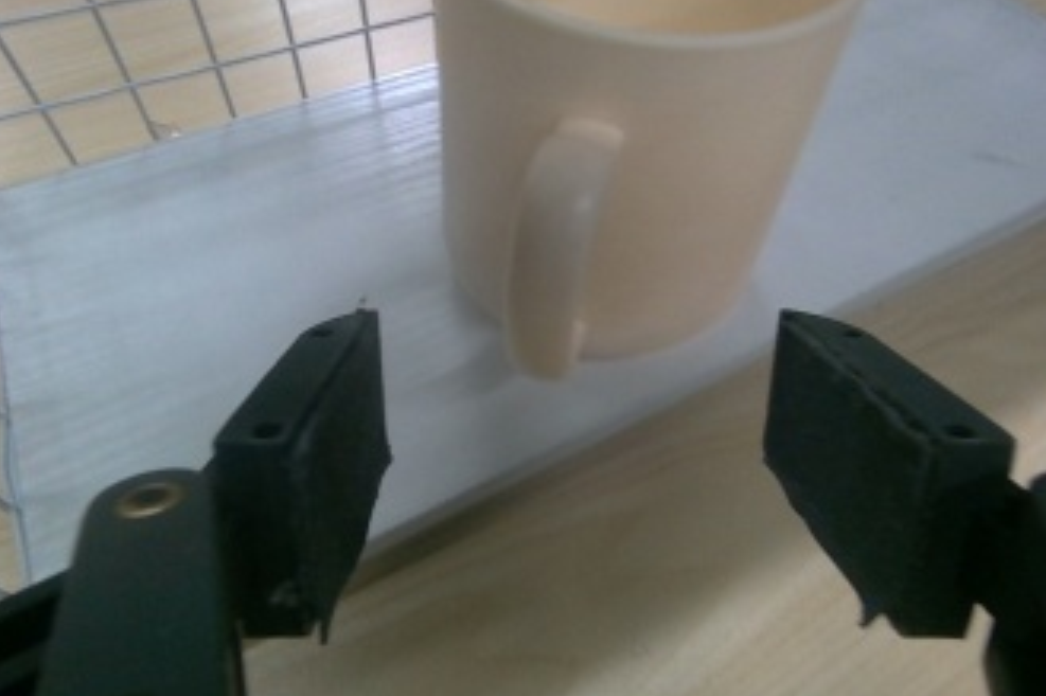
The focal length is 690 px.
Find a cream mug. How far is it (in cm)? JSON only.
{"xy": [637, 49], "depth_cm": 10.8}
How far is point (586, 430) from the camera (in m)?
0.167
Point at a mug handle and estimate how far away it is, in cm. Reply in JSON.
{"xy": [567, 179], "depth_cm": 11.1}
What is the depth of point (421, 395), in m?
0.172
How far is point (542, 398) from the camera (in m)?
0.172
